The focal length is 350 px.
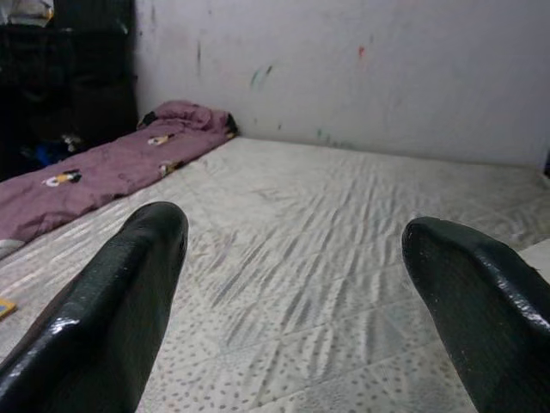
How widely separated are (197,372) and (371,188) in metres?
0.800

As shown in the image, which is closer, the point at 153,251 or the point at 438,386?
the point at 153,251

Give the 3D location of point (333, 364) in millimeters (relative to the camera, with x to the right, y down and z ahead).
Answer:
(86, 245, 532)

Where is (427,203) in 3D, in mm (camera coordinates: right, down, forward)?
(448, -4, 1031)

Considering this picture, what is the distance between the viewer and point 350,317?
622 millimetres

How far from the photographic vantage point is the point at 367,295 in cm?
67.4

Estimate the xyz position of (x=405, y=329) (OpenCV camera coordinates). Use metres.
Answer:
(0.221, 0.216, 0.596)

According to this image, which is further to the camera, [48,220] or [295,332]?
[48,220]

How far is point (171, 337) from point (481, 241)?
0.589 metres

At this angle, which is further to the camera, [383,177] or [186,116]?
[186,116]

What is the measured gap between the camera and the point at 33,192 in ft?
3.478

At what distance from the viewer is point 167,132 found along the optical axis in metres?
1.568

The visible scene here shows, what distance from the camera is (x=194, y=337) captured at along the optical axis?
0.579 meters

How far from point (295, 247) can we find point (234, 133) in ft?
3.093

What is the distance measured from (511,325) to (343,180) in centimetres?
113.9

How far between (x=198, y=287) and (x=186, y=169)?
686 millimetres

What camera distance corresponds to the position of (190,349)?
55.6 centimetres

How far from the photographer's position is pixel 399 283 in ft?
2.320

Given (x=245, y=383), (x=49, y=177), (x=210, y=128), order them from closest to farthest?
(x=245, y=383) → (x=49, y=177) → (x=210, y=128)

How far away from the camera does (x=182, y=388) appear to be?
1.627 feet

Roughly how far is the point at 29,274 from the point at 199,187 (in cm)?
52.3

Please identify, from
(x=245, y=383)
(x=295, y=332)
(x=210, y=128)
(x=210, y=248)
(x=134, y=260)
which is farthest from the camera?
(x=210, y=128)

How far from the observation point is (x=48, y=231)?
88.8 centimetres
